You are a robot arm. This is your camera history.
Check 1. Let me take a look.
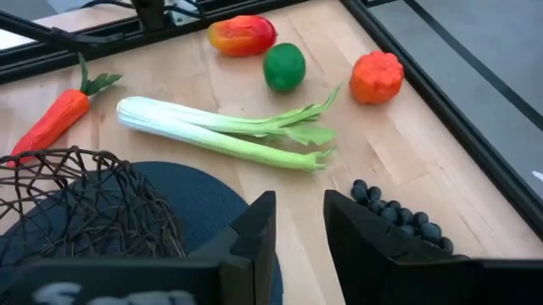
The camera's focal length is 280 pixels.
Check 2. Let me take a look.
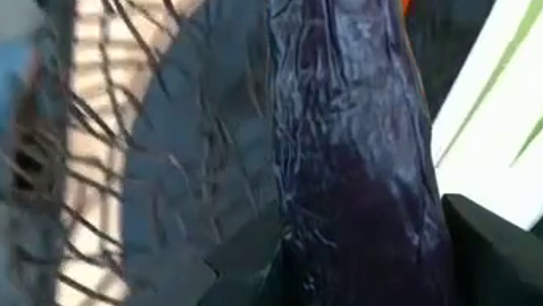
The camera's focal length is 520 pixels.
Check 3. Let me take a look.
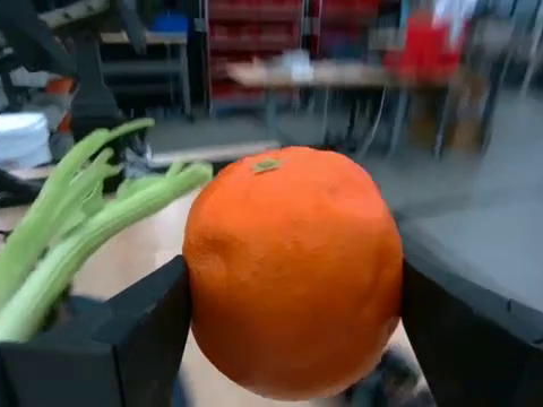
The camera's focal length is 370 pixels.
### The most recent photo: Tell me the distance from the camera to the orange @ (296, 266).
Measured from the camera, the orange @ (296, 266) is 8.2 cm away.

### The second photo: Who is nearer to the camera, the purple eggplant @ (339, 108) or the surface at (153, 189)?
Of the surface at (153, 189) and the purple eggplant @ (339, 108), the one nearer the lens is the purple eggplant @ (339, 108).

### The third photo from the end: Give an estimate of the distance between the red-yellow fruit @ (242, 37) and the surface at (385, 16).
The distance from the red-yellow fruit @ (242, 37) to the surface at (385, 16) is 176.9 cm.

